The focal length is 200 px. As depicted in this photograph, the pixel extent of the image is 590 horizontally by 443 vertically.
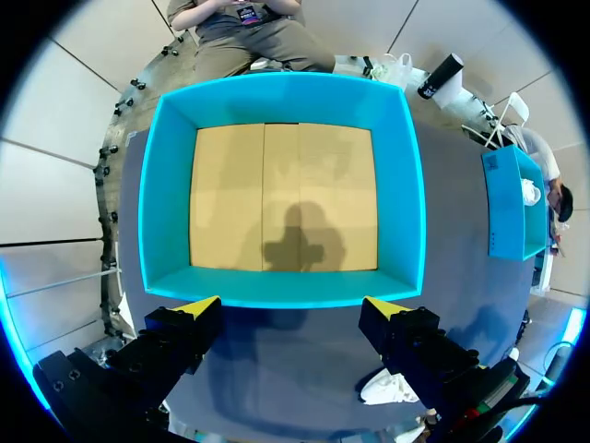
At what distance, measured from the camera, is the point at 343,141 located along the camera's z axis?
338 mm

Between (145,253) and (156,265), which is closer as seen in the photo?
(145,253)

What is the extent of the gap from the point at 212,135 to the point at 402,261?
1.333 ft

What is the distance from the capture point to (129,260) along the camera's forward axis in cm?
34.0

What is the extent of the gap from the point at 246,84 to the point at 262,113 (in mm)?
83

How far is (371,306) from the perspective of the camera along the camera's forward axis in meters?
0.091

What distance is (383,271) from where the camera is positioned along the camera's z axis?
1.022 ft

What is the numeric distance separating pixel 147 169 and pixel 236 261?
8.59 inches

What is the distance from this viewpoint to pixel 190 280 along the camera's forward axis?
25.7 cm

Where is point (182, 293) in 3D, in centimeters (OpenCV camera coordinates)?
(-13.8, 8.3, 20.4)

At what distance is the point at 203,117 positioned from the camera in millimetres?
295

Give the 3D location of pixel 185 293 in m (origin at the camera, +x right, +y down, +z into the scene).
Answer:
(-0.133, 0.083, 0.205)

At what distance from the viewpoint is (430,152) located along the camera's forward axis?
345 millimetres

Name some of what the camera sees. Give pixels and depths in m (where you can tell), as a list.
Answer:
- blue box (507, 203)
- shoebox (166, 184): 0.259 m
- shoe (388, 387)

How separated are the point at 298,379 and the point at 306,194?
1.331ft

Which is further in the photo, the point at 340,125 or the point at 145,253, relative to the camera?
the point at 340,125

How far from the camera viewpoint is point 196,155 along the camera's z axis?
33.6 cm

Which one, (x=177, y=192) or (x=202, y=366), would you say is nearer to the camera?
(x=177, y=192)
